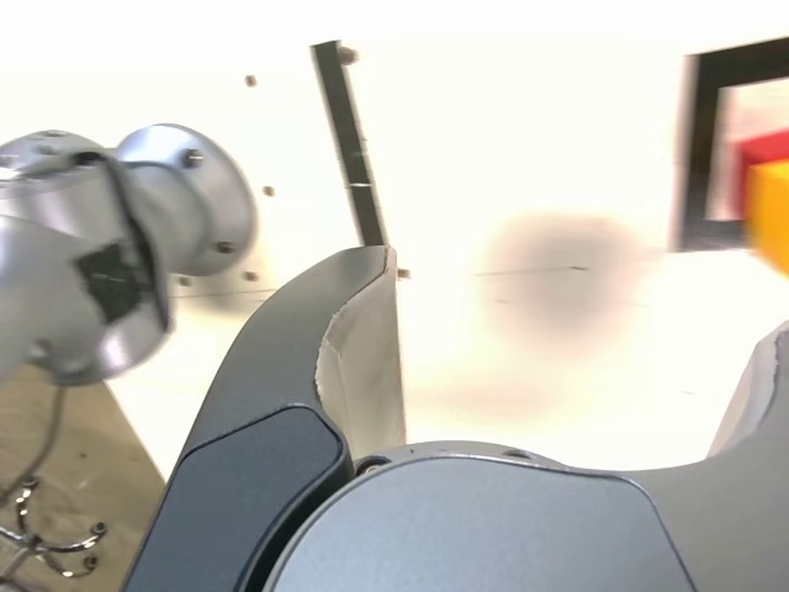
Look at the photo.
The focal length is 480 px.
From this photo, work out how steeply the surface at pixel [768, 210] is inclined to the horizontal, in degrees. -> Roughly 83°.
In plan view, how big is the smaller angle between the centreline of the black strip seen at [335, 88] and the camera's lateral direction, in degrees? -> Roughly 78°.
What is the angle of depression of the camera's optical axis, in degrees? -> Roughly 57°.
